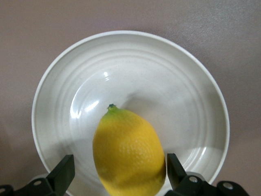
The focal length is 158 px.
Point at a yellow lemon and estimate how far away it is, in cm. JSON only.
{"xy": [128, 151], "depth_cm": 12.4}
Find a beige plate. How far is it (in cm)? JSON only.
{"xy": [163, 81], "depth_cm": 15.9}
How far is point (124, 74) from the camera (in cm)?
16.5
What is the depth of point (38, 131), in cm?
17.7
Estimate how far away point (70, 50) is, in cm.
15.0
